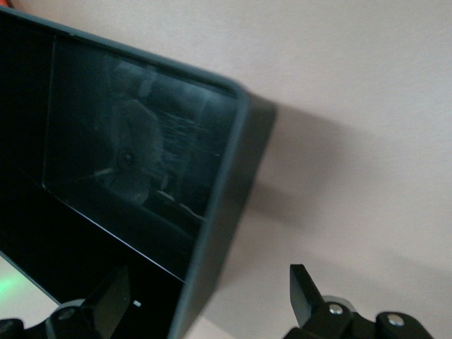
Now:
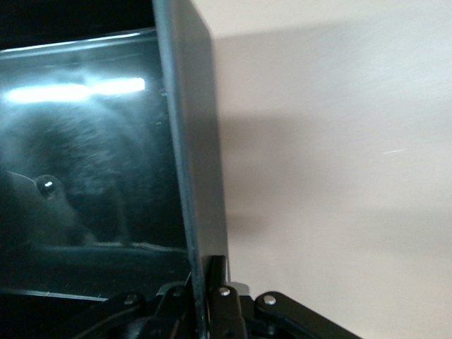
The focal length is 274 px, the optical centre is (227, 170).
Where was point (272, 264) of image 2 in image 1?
[383, 279]
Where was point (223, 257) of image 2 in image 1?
on the gripper
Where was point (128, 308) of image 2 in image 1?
on the gripper
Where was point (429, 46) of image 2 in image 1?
out of view
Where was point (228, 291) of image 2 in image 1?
on the gripper
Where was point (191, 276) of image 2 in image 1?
on the gripper
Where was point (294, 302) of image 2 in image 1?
on the gripper
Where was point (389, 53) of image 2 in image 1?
out of view
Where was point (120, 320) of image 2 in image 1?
on the gripper
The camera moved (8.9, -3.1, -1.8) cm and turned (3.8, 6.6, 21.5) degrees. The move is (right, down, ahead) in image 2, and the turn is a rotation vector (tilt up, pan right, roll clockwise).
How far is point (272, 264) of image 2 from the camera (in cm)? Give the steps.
Match in image 1: (383, 279)
Lens distortion: small
With the camera's turn undone = (383, 279) rotated by (-3.8, -6.6, -21.5) degrees = (377, 235)
Disparity in x = 377 - 272 = 105 px
Pixels from centre = 377 - 227 = 150 px
Depth = (focal length * move right - pixels from centre * move ahead) / disparity = (274 * 8.9 - 150 * (-1.8)) / 105 = (2438.6 - (-270)) / 105 = 2708.6 / 105 = 25.8 cm
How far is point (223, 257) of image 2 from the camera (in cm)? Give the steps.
Match in image 1: it moves with the camera, so can't triangulate
Depth ~ 15.6 cm
